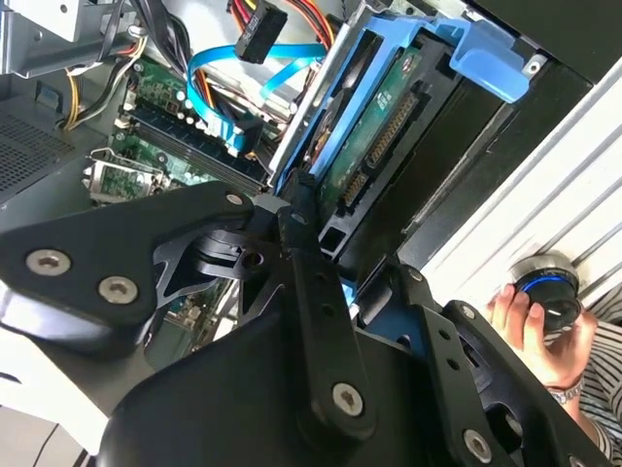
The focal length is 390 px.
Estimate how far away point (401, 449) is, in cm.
6.6
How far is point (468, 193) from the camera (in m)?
0.19
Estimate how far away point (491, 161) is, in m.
0.18
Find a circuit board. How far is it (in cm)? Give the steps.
Pixel: (392, 104)
Endpoints: (321, 217), (420, 57)
Size in pixels = √((420 - 321)² + (217 - 57)²) = 188 px
Actual size ≈ 6.0 cm
Depth = focal length · actual size / size in pixels = 390 · 6.0 / 188 = 12.4 cm
